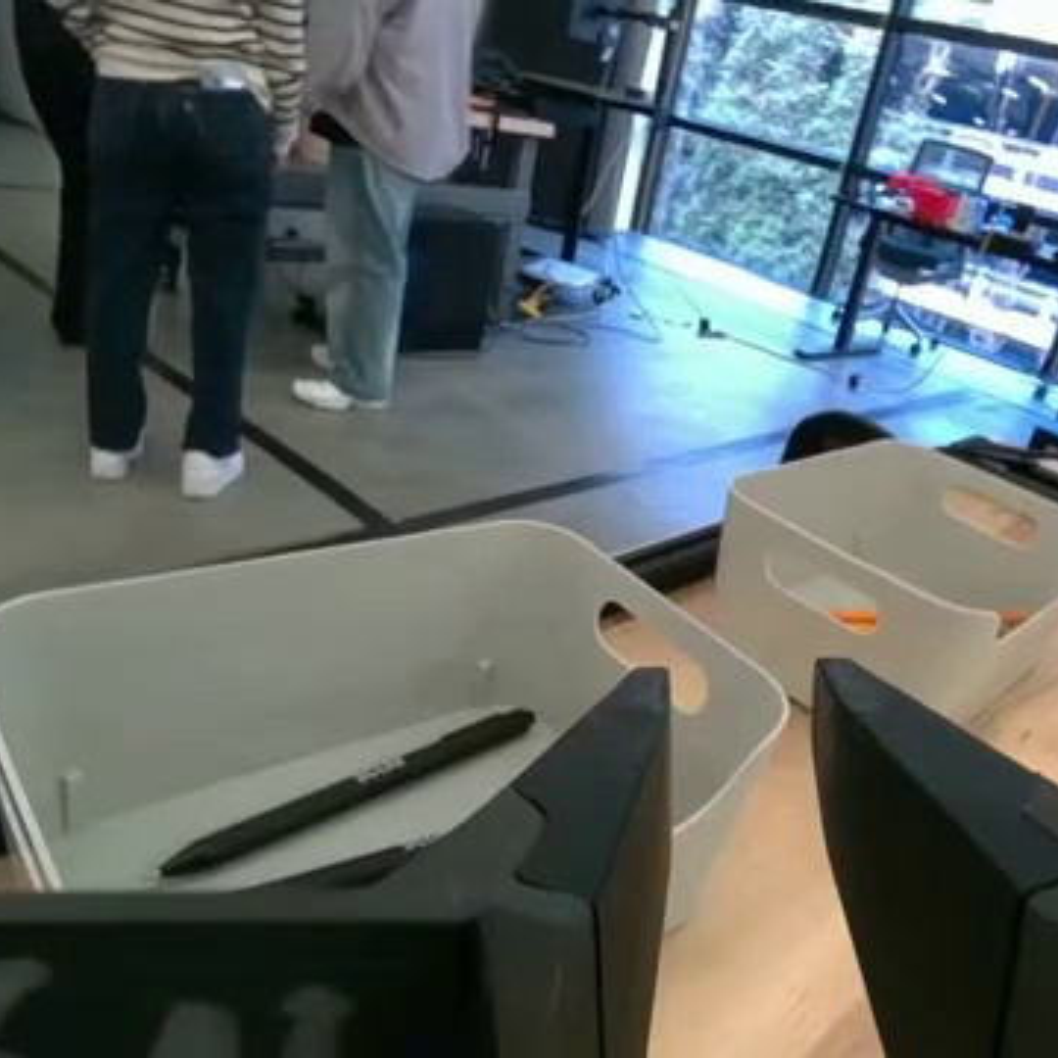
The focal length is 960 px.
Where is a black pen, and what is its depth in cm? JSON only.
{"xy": [501, 730], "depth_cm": 35.9}
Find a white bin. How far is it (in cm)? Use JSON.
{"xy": [912, 556], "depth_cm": 57.8}
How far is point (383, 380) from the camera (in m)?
2.904
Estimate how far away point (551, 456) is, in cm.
288.5
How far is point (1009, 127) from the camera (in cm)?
420.7
